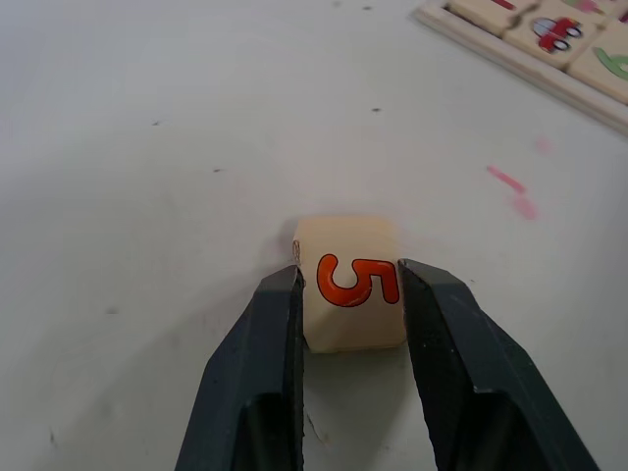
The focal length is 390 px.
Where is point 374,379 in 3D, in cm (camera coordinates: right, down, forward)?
(1.5, 3.6, 9.5)

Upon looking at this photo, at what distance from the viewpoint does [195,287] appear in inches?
4.08

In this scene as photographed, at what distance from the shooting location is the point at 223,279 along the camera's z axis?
0.105 m

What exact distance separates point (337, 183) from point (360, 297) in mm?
42

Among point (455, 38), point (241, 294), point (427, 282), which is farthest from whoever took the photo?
point (455, 38)

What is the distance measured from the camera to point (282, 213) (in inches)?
4.59

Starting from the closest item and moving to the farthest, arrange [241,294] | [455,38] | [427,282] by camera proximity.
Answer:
1. [427,282]
2. [241,294]
3. [455,38]

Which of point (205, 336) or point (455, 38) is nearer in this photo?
point (205, 336)

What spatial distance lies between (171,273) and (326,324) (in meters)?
0.045

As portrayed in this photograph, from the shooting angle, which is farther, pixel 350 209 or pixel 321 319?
pixel 350 209

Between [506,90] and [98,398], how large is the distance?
0.167 meters

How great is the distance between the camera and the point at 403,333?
3.70 inches

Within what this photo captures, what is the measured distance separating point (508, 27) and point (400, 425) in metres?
0.158

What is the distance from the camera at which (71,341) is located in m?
0.094

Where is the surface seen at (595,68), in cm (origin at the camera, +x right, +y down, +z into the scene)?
(11.0, -6.5, 15.0)

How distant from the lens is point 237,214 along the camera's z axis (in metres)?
0.115

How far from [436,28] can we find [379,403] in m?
0.150

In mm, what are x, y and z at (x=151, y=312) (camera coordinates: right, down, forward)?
(-42, 20, 99)

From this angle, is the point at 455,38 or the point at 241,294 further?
the point at 455,38

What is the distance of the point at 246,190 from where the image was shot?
4.69 inches

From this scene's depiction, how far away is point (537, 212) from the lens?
0.122 m

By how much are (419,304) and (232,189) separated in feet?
0.217

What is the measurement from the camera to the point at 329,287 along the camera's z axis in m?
0.097
